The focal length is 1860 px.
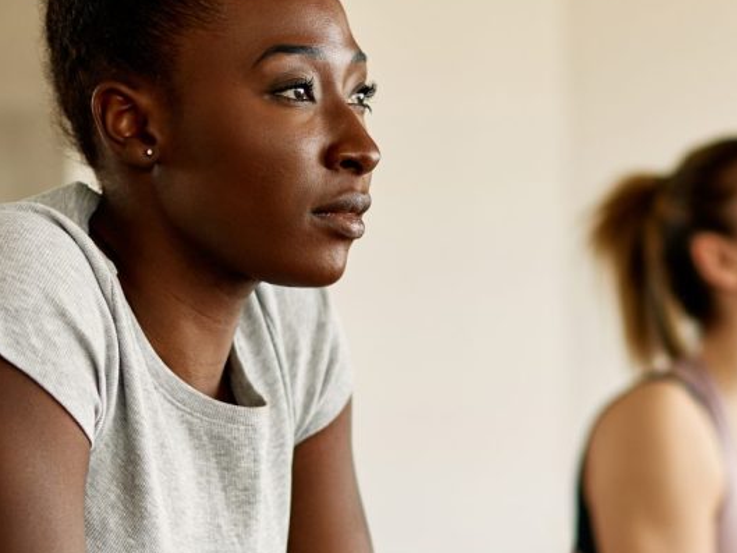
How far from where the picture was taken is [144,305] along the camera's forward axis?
3.43 feet

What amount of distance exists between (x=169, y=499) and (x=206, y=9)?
27 cm

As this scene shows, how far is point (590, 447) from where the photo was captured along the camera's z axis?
183 cm

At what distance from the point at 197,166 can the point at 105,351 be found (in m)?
0.12

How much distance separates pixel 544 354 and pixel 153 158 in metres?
3.71

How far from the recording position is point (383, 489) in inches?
177

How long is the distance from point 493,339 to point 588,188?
1.87ft

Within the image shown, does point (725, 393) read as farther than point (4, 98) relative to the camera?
No

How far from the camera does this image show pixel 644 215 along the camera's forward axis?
81.8 inches

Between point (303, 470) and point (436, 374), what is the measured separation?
11.4ft

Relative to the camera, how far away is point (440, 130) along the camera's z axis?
4653 millimetres

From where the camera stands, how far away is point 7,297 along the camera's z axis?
0.93 metres

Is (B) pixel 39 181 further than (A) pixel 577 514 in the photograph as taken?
Yes

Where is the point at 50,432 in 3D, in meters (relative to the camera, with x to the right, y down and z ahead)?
(-0.15, 0.08, 0.92)

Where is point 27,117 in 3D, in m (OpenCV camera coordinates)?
(-0.77, -0.36, 4.31)

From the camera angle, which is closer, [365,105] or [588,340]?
[365,105]

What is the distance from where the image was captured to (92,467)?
0.99 meters

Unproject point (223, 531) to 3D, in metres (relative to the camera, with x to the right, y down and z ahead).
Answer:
(-0.08, 0.14, 1.05)

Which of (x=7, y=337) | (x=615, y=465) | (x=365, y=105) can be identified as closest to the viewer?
(x=7, y=337)

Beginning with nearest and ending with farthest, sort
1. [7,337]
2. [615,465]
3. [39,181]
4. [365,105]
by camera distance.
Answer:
[7,337] < [365,105] < [615,465] < [39,181]

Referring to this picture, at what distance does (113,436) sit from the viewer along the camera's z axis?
1.00m

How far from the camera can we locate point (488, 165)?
470 cm

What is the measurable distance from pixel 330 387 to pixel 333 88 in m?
0.21
